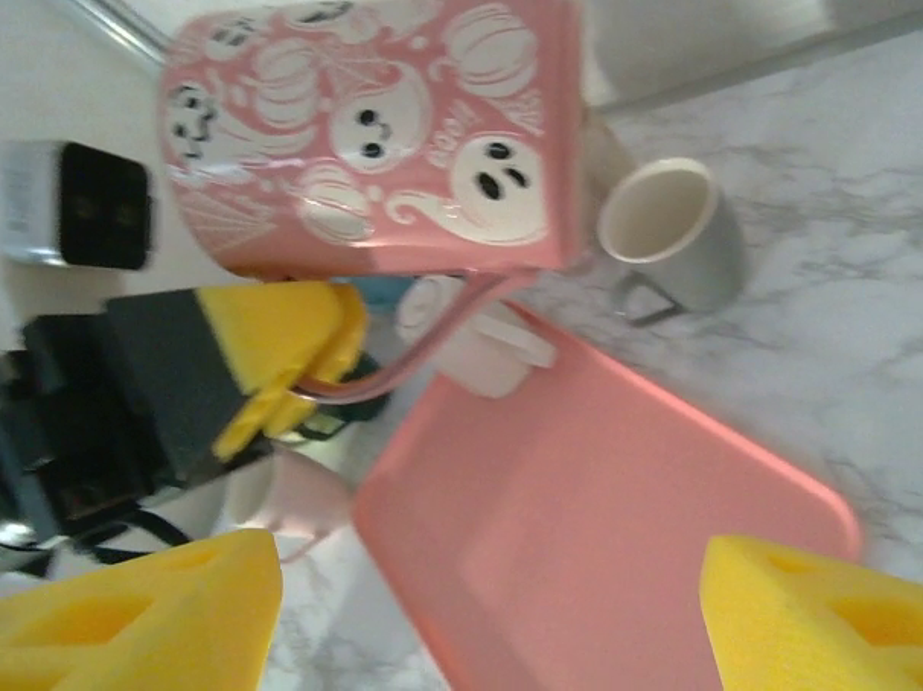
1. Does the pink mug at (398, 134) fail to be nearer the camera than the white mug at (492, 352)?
no
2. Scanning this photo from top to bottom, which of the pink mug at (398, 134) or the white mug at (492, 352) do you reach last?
the white mug
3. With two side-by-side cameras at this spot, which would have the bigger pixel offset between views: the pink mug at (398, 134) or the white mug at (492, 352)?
the pink mug
